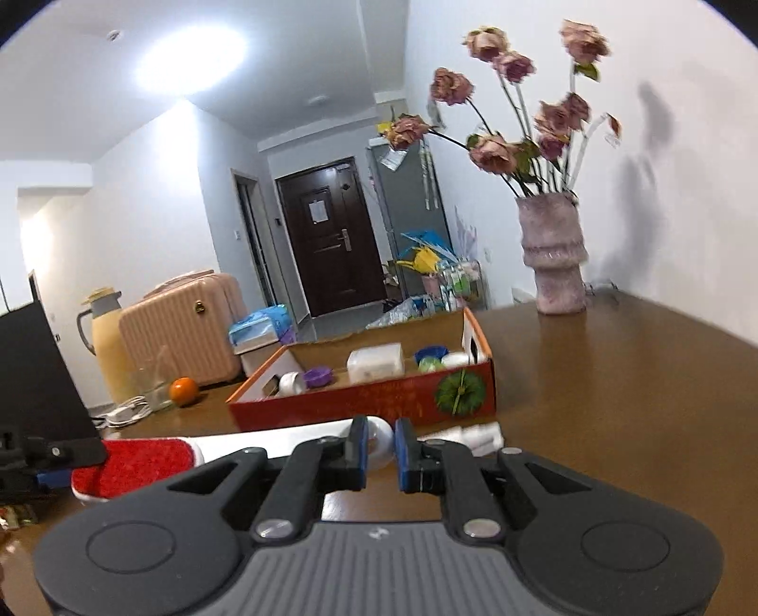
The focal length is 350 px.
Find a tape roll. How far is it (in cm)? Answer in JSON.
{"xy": [291, 384], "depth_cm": 53.0}
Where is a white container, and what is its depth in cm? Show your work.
Pixel: (375, 363)
Opposite edges: (346, 367), (403, 359)
Span in pixels = sqrt((403 - 346)^2 + (367 - 359)^2) = 58 px
Actual span: about 8.8 cm
Depth = focal length * actual span / span in pixels = 350 * 8.8 / 58 = 53.1 cm
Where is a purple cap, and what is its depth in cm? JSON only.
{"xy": [317, 376], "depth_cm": 60.0}
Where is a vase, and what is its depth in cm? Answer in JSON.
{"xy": [554, 255], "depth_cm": 59.3}
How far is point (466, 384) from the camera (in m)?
0.370
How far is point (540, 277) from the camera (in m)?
0.647
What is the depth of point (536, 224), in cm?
59.5
